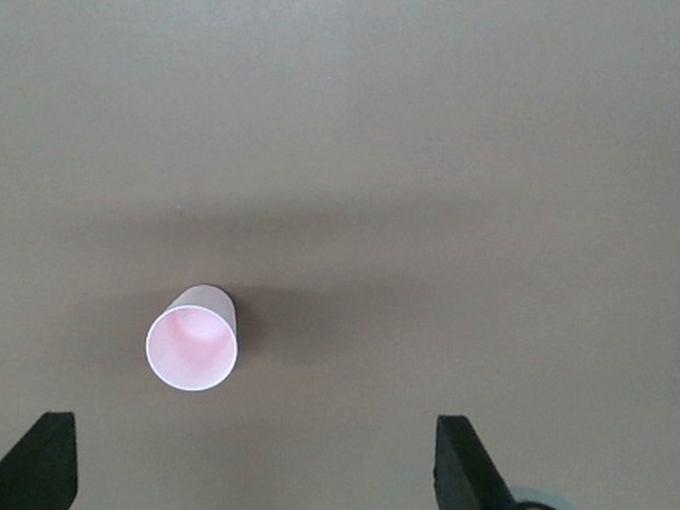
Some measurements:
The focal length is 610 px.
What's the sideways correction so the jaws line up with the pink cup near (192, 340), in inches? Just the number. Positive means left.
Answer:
+3.5
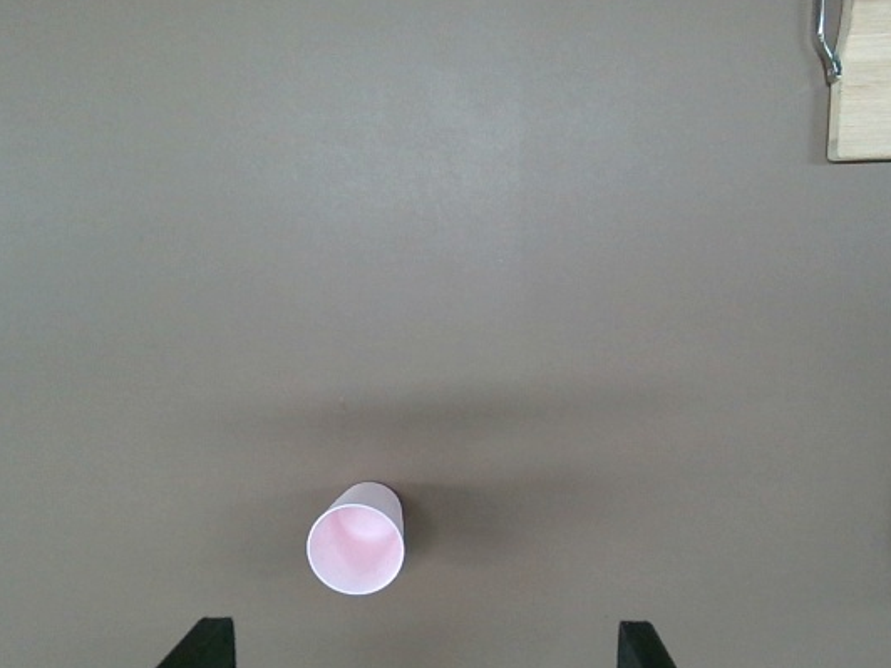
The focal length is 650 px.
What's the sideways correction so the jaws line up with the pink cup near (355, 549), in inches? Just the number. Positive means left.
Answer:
+3.5
